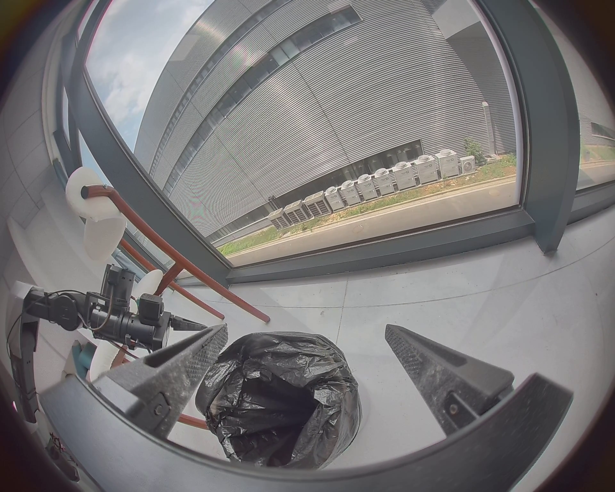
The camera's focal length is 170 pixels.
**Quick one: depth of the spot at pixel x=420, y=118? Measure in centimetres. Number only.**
27.3

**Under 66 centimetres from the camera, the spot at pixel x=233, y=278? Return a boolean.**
false

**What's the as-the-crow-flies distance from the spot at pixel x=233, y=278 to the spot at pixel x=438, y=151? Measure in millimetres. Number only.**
1072

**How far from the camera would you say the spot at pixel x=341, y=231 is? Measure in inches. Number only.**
22.6

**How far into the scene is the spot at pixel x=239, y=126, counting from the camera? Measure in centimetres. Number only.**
40.4

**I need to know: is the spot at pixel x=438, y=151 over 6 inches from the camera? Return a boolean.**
true

